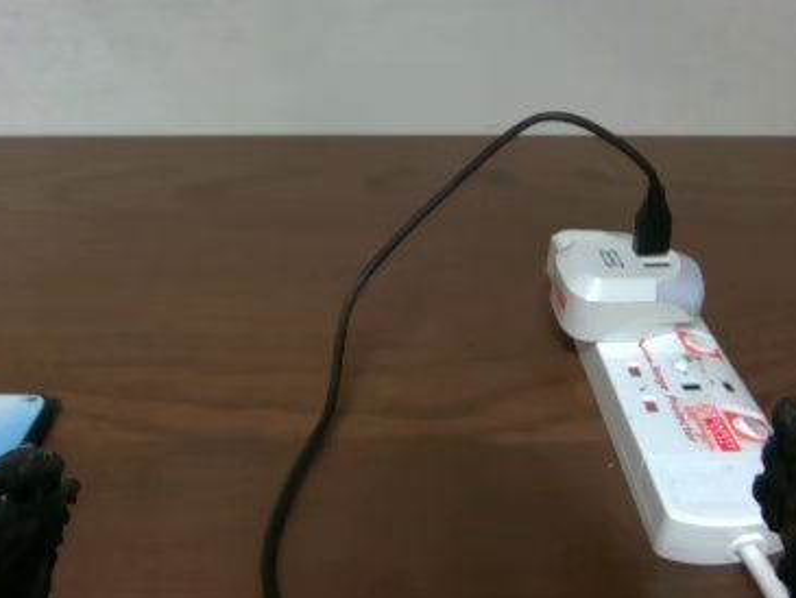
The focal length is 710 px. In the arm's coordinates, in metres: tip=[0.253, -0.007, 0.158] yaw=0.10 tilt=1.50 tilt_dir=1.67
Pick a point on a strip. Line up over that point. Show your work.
Strip: at (688, 439)
Where the gripper would land: below the picture
Offset right in the picture: about 0.124 m
Offset up in the picture: about 0.144 m
Picture right, in the arm's axes = (cos(yaw), sin(yaw)) = (cos(0.10), sin(0.10)) = (0.995, 0.100)
Picture up, in the arm's axes = (-sin(yaw), cos(yaw)) = (-0.100, 0.995)
Move = offset right * picture right + offset up * picture up = 0.124 * (0.995, 0.100) + 0.144 * (-0.100, 0.995) = (0.109, 0.156) m
Target = tip + move = (0.253, -0.007) + (0.109, 0.156) = (0.362, 0.149) m
Distance to move = sqrt(0.109^2 + 0.156^2) = 0.190 m
Lined up to begin with (within 0.02 m)? 0.190 >= 0.02, so no
